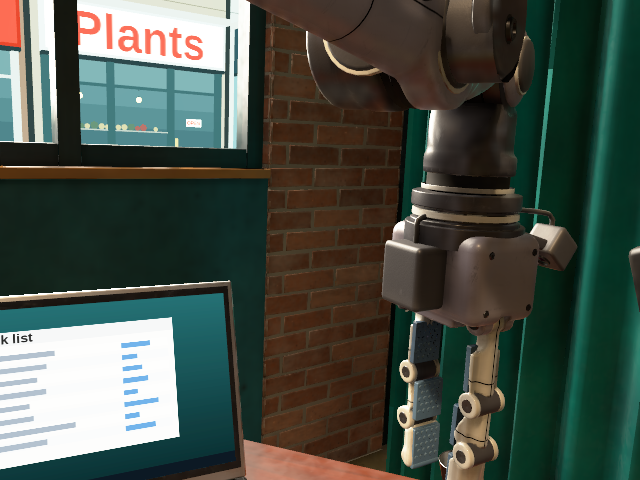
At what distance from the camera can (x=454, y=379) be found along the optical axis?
158.8cm

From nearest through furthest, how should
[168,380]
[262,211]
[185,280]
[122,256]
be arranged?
[168,380] → [122,256] → [185,280] → [262,211]

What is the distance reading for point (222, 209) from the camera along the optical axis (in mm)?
1830

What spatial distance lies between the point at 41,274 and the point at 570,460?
4.655ft

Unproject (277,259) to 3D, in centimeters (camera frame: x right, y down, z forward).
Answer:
(-14.7, 6.8, 198.6)

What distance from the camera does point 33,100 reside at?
7.872 m

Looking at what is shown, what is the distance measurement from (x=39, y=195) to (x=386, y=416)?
165.2 centimetres

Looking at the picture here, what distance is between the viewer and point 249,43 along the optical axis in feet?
6.025

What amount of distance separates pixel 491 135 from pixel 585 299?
1.112 m

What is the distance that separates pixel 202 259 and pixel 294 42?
2.534 feet

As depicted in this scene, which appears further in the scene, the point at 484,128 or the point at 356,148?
the point at 356,148

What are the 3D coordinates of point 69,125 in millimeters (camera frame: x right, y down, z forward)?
(-685, -313, 1565)

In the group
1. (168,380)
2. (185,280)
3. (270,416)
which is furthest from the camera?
(270,416)

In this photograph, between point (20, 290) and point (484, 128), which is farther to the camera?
point (20, 290)

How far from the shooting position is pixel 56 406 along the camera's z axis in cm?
58.2

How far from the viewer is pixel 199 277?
5.976 feet

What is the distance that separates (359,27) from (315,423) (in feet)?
7.135

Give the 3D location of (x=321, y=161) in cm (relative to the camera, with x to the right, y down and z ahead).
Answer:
(0.5, -27.8, 202.7)

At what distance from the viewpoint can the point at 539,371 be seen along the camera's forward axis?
1386mm

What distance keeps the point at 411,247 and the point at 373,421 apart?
2225 millimetres

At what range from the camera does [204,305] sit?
66.1cm

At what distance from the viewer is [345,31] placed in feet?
0.577

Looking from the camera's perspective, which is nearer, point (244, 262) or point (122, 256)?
point (122, 256)
